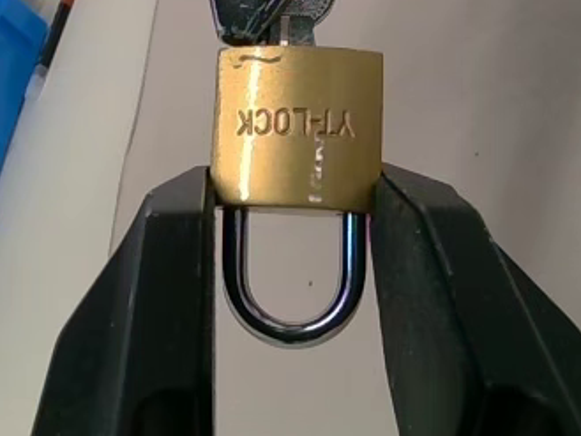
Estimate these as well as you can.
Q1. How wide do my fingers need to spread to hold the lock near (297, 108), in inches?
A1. 0.9 inches

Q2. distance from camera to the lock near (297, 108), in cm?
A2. 9.2 centimetres

